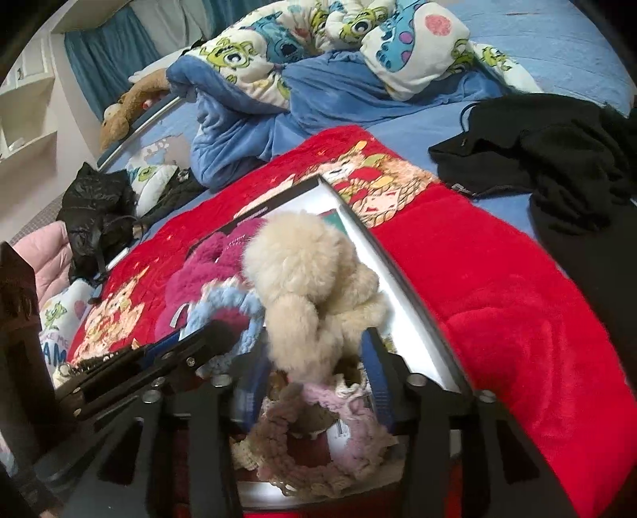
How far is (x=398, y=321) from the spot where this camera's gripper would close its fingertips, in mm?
53

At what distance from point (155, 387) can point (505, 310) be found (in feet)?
0.609

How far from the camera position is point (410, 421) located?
6.2 centimetres

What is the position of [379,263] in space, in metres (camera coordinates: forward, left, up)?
(0.178, -0.046, 0.005)

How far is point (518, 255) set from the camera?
0.434 feet

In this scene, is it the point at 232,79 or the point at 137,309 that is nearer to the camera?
the point at 137,309

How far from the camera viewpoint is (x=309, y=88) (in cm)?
62.3

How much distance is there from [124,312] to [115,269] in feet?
1.341

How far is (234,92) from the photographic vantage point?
558 mm

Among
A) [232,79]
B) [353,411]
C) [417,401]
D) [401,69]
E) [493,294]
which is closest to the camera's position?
[417,401]

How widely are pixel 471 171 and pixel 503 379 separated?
0.811ft

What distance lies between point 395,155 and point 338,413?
36.8 centimetres

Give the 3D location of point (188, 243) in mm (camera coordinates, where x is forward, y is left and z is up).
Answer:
(471, 275, 57)

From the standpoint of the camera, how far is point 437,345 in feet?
0.370

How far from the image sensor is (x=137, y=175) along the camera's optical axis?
3.252 feet

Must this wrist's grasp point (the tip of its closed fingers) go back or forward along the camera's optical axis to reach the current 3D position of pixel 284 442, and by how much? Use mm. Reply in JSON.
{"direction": "back", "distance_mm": 27}

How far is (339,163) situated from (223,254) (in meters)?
0.285

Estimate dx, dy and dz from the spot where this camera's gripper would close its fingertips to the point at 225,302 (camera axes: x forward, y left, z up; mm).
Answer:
(10, 57, 17)

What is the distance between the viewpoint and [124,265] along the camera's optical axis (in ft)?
1.952

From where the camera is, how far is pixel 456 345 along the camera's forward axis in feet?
0.409

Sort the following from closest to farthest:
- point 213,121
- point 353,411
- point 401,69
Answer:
point 353,411 < point 401,69 < point 213,121

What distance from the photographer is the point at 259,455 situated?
3.79 inches

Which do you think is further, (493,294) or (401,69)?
(401,69)

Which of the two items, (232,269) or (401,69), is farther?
(401,69)

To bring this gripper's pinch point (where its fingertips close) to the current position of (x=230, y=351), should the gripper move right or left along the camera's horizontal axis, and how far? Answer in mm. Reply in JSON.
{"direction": "left", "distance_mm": 54}

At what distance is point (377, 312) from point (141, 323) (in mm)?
383

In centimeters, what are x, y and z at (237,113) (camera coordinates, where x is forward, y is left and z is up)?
(64.3, 25.8, 50.6)
